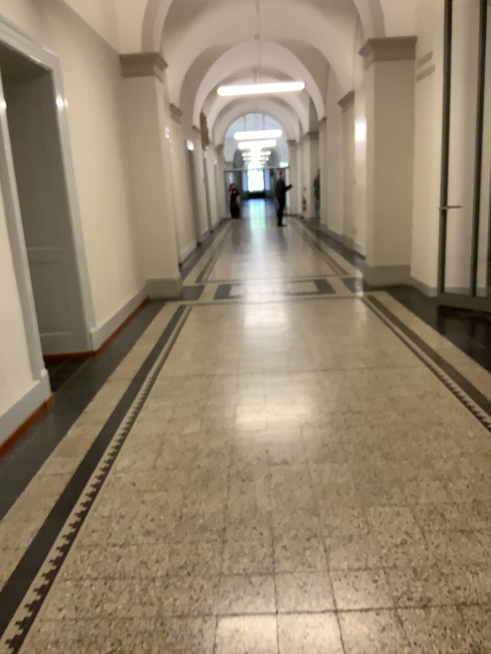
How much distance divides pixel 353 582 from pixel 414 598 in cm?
21

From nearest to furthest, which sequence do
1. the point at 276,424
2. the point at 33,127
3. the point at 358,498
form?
the point at 358,498 < the point at 276,424 < the point at 33,127

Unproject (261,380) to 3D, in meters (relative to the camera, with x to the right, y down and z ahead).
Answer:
(0.11, 0.39, 4.03)

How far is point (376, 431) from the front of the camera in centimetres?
313

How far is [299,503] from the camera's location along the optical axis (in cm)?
247

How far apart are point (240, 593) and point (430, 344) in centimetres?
322

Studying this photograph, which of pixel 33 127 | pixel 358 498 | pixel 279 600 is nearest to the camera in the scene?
pixel 279 600

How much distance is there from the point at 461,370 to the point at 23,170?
12.3 feet

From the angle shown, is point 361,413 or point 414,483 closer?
point 414,483

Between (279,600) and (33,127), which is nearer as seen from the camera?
(279,600)

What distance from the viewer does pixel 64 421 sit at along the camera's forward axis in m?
3.51

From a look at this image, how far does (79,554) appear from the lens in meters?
2.21

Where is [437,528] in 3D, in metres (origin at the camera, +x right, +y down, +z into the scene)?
(0.78, 0.82, 2.24)

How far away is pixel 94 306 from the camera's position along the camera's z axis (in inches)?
197

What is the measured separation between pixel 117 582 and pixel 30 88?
3.89 metres

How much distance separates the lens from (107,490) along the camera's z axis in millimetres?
2671

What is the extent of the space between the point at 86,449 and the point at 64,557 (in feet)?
3.09

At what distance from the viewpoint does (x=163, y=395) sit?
12.6ft

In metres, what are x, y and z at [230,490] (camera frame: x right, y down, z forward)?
(-0.07, 0.77, 2.61)

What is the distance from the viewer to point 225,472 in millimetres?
2774

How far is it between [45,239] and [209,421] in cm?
235

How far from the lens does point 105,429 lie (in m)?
3.35

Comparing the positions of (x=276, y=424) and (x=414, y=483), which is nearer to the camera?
(x=414, y=483)
